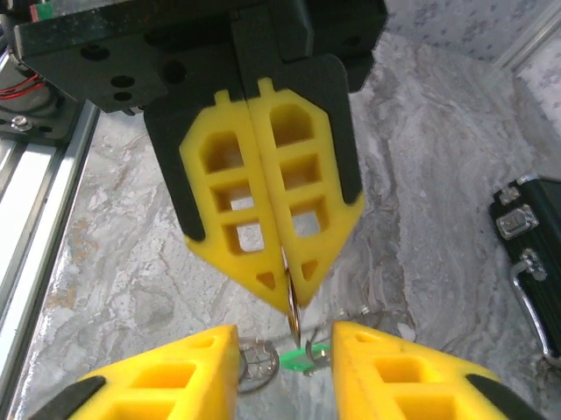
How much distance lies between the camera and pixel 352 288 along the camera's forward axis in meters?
0.317

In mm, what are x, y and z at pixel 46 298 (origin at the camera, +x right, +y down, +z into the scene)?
(-164, 62, 237)

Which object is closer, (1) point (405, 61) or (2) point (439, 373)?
(2) point (439, 373)

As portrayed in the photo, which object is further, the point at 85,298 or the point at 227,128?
the point at 85,298

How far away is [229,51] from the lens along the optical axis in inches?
3.52

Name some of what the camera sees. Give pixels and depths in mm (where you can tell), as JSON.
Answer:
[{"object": "green key", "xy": [302, 357], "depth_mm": 264}, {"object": "keyring", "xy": [295, 323]}]

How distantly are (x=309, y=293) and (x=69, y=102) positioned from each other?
0.328 m

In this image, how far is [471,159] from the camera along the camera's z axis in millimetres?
483

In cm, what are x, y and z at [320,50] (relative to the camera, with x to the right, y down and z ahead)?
(1.3, -5.3, 11.3)

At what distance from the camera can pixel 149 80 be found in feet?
0.335

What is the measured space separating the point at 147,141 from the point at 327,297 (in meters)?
0.225

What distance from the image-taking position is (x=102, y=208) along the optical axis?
0.927 ft

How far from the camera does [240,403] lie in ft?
0.787

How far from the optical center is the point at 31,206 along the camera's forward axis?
26.7 cm

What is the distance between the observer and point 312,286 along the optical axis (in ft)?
0.325

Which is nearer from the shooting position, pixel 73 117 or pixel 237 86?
pixel 237 86

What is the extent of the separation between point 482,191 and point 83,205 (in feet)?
1.528

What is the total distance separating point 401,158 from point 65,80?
404 millimetres
